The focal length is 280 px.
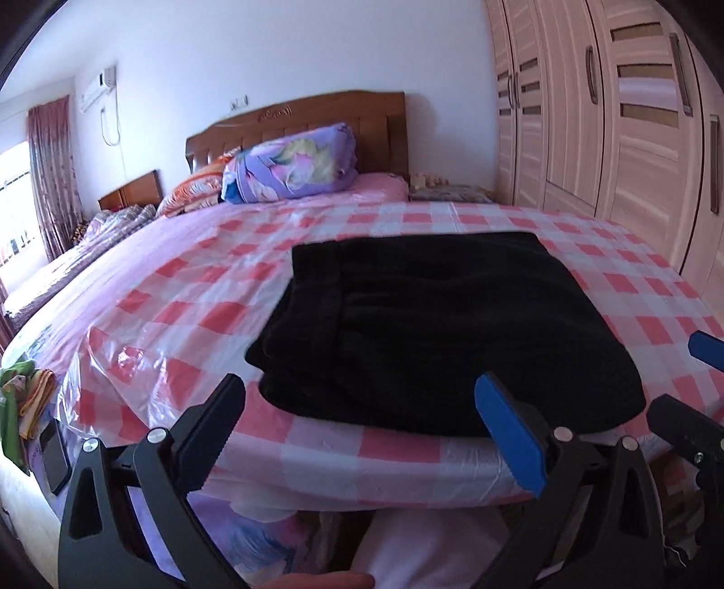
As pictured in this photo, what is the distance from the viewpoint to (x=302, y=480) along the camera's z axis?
180 millimetres

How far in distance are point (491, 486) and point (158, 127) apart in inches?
124.99

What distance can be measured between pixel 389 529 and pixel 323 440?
146mm

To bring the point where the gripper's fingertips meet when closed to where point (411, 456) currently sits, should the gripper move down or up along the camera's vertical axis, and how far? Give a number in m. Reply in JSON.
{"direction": "down", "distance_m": 0.074}

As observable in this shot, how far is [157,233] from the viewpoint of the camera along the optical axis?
1.169 m

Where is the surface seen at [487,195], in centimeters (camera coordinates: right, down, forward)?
(80.7, -65.7, 156.4)

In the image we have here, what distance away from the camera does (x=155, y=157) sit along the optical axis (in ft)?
6.423

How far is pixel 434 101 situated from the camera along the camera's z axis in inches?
58.53

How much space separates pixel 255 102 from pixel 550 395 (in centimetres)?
235.6

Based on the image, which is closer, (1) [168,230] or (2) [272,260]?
(2) [272,260]

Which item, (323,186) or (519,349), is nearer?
(519,349)

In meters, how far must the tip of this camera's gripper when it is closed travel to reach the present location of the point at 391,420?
0.057

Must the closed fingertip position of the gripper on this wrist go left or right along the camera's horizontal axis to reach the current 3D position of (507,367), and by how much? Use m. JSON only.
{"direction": "right", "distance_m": 0.091}

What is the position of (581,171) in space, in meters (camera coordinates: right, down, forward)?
(0.765, -0.441, 0.664)

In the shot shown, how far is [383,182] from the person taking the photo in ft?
4.698

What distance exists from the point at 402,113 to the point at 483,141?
595 millimetres

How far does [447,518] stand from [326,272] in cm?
27.5

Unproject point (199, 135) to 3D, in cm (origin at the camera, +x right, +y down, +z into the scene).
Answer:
(-135.3, -137.5, 175.9)

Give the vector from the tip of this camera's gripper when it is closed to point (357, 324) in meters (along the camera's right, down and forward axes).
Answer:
(-0.002, -0.018, 0.058)

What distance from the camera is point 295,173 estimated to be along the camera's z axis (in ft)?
4.015

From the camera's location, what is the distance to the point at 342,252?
277 mm

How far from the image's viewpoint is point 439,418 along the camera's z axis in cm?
14.7

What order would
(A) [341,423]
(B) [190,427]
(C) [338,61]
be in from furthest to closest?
(C) [338,61] > (A) [341,423] > (B) [190,427]

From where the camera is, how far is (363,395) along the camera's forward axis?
0.156 meters

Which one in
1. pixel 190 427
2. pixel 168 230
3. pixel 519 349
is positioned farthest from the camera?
pixel 168 230

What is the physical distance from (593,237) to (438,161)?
1529mm

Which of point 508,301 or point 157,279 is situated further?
point 157,279
